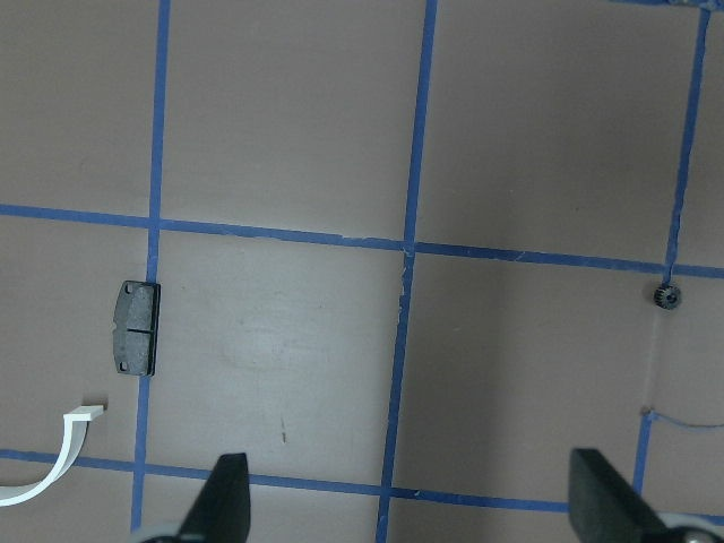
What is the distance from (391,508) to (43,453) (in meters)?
0.343

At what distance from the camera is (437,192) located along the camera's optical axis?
1.585ft

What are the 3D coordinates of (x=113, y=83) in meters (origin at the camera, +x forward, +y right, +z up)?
(0.479, -0.230, 0.174)

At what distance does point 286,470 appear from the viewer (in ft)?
1.662

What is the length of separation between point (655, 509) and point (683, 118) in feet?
1.218

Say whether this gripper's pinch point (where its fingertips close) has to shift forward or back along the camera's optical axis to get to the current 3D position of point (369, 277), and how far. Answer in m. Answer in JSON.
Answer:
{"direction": "forward", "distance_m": 0.330}

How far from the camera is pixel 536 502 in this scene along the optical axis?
50.7 cm

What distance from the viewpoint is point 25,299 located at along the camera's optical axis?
1.630 feet

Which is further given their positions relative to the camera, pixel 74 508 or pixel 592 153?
pixel 74 508

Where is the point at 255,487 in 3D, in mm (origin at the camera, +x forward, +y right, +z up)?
(509, -107, -207)

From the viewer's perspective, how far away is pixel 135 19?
47.4cm

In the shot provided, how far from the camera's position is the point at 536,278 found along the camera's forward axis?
1.603 ft

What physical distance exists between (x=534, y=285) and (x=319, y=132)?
24.4 cm

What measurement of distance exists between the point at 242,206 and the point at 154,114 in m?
0.115

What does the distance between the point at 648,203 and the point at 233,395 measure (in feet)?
1.401

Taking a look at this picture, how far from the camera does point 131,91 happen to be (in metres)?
0.479

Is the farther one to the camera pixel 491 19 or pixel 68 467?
pixel 68 467

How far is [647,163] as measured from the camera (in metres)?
0.478

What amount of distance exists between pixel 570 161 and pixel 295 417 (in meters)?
0.351

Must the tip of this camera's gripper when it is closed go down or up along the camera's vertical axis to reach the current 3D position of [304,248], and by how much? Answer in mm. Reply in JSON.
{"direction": "up", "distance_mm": 81}

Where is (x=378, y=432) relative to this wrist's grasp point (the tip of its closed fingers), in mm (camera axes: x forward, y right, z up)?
(342, 0, -95)

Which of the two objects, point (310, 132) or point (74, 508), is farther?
point (74, 508)

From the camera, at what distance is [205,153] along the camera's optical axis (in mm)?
483

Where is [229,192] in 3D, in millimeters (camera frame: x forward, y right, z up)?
(486, -126, 75)

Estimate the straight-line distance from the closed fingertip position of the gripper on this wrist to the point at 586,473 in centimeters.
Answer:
5.2
